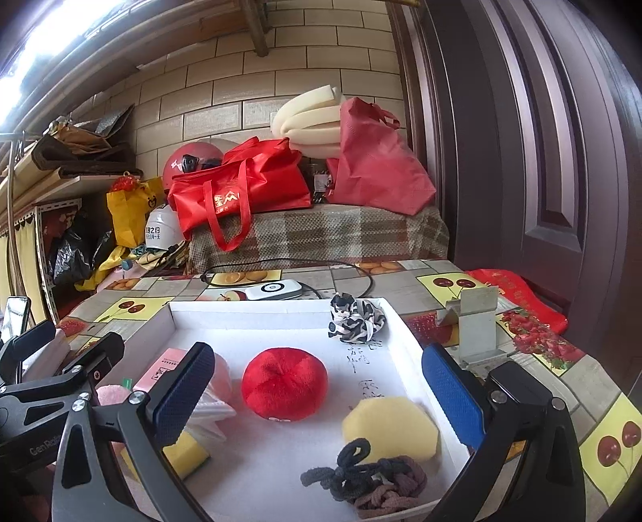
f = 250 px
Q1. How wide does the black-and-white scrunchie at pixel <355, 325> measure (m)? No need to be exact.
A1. ~0.06 m.

